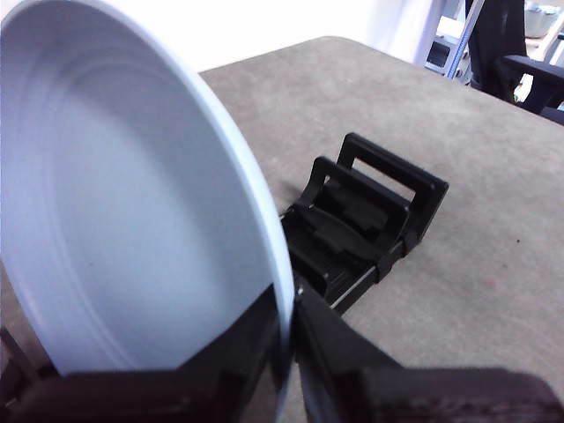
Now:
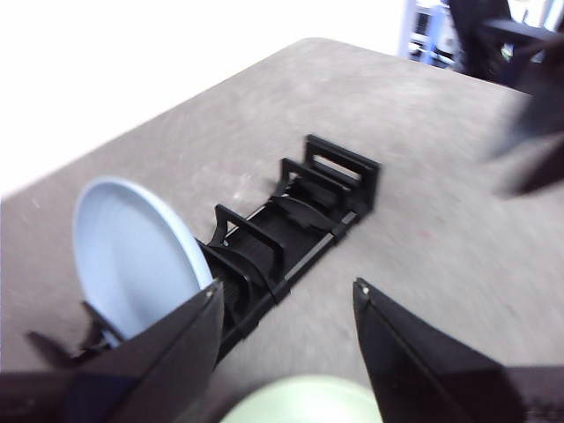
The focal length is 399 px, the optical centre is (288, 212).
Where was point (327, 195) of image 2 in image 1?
[370, 213]
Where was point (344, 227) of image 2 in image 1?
[391, 260]
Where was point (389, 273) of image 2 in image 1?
[449, 331]
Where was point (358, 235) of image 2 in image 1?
[403, 273]
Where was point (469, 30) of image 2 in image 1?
[487, 65]
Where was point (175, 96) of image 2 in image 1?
hidden
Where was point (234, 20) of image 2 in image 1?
out of view
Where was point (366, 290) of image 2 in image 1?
on the gripper
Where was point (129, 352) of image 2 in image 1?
on the gripper
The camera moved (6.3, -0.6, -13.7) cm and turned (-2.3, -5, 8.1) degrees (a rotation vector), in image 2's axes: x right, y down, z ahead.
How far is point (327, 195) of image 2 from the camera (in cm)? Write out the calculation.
Same point in image 1: (370, 213)
Lens distortion: small
With the camera's turn undone = (370, 213) rotated by (2.3, 5, -8.1) degrees = (405, 183)
Parallax in x = 405 - 327 = 78 px
Pixels from centre = 405 - 288 = 117 px
Depth = (focal length * move right - pixels from centre * move ahead) / parallax = (399 * 6.3 - 117 * (-13.7)) / 78 = (2513.7 - (-1602.9)) / 78 = 4116.6 / 78 = 52.8 cm
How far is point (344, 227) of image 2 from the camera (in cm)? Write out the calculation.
Same point in image 1: (391, 260)
Lens distortion: small
With the camera's turn undone = (391, 260) rotated by (2.3, 5, -8.1) degrees = (433, 227)
Parallax in x = 433 - 344 = 89 px
Pixels from centre = 433 - 288 = 145 px
Depth = (focal length * move right - pixels from centre * move ahead) / parallax = (399 * 6.3 - 145 * (-13.7)) / 89 = (2513.7 - (-1986.5)) / 89 = 4500.2 / 89 = 50.6 cm
